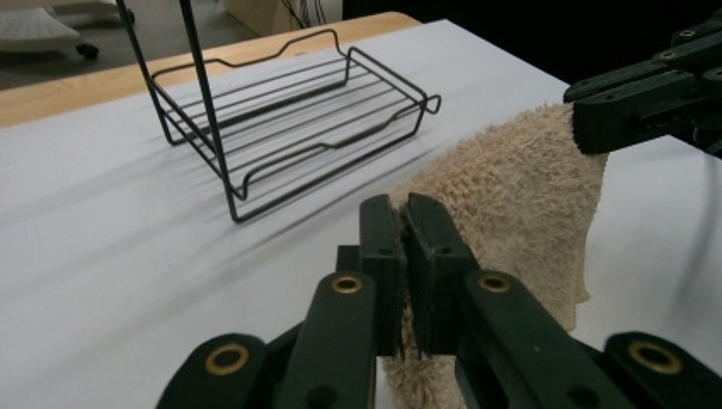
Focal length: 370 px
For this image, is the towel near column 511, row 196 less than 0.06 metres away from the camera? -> No.
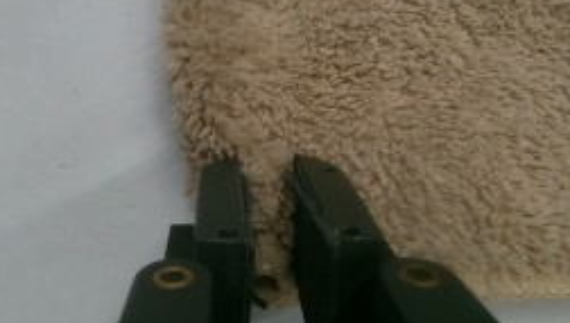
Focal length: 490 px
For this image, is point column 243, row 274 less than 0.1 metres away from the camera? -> Yes.
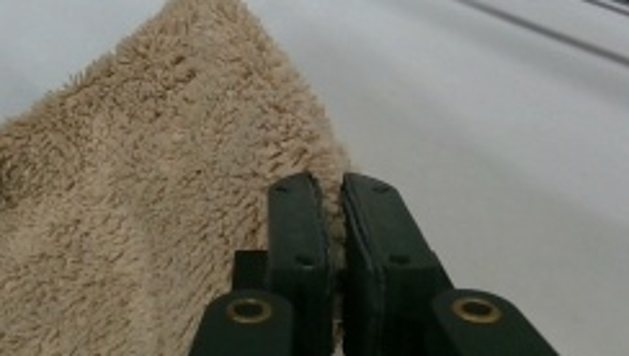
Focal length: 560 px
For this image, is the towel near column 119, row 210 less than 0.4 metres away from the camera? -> Yes.
